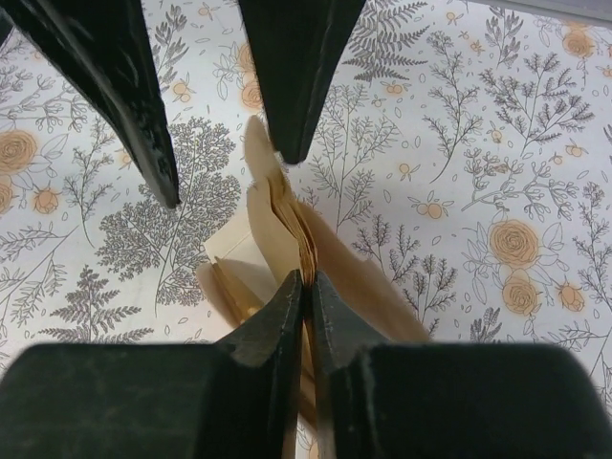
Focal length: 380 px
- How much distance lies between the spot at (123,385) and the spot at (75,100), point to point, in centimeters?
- Approx. 36 cm.
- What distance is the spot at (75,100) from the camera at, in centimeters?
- Approx. 31 cm.
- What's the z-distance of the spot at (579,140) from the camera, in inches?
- Approx. 13 in.
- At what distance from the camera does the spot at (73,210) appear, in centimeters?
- Approx. 28 cm.
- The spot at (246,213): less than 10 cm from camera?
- No.
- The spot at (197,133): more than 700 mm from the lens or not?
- No.
